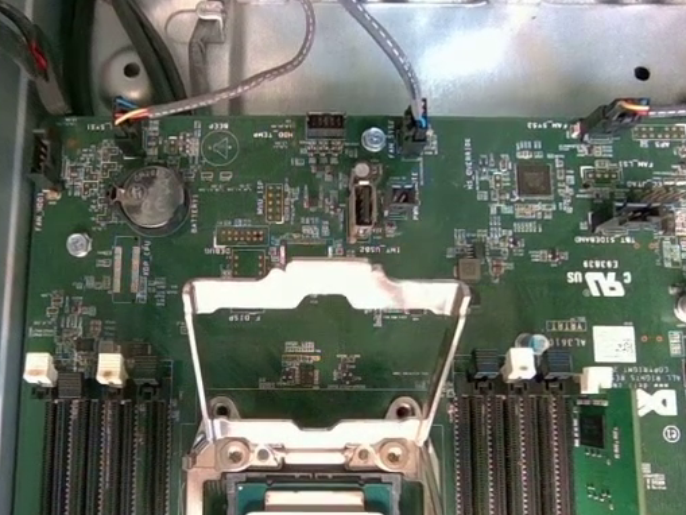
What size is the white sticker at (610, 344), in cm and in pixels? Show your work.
Actual size ≈ 1.3 cm
Edge pixels: (593, 344), (635, 344)
Apparent size = 635 - 593 = 42 px
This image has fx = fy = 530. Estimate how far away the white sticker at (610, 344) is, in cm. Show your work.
Depth = focal length · actual size / apparent size = 530 · 1.3 / 42 = 16.4 cm
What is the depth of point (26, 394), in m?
0.16
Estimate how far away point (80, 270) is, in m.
0.17
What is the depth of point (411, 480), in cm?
15.8
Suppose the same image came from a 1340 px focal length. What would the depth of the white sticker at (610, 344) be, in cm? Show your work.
Depth = focal length · actual size / apparent size = 1340 · 1.3 / 42 = 41.5 cm
